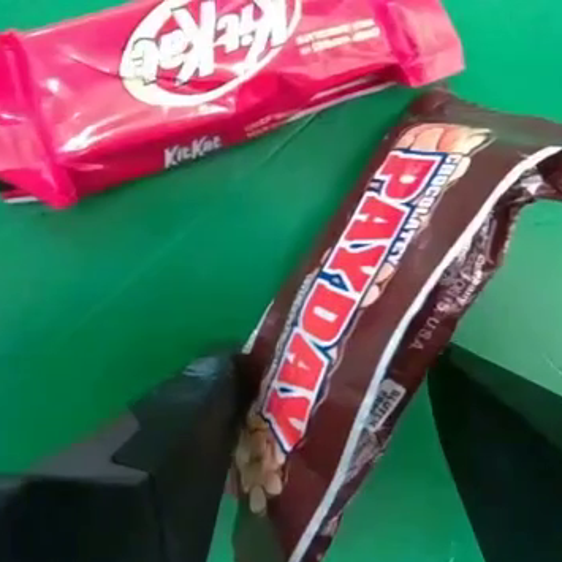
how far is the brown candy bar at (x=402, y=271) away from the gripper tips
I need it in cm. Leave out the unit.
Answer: 3.5
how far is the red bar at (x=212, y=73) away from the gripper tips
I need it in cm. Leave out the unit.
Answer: 6.4
